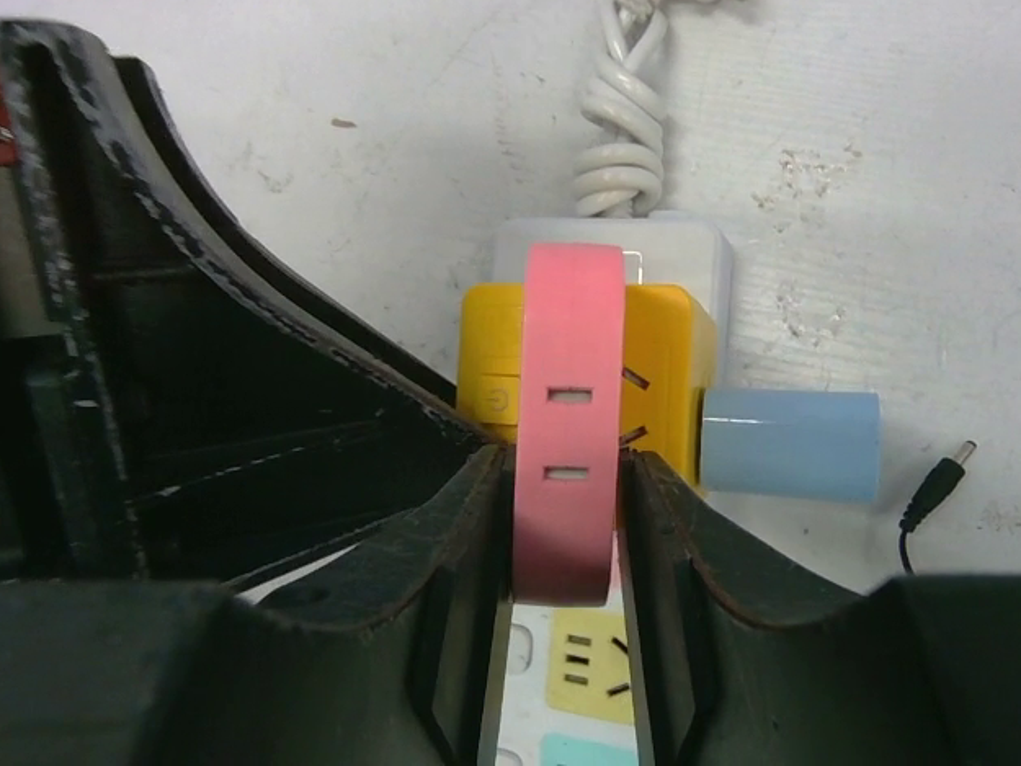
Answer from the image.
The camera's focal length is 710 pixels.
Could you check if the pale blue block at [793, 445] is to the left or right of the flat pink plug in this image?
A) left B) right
B) right
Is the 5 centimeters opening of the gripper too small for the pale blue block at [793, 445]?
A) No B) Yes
A) No
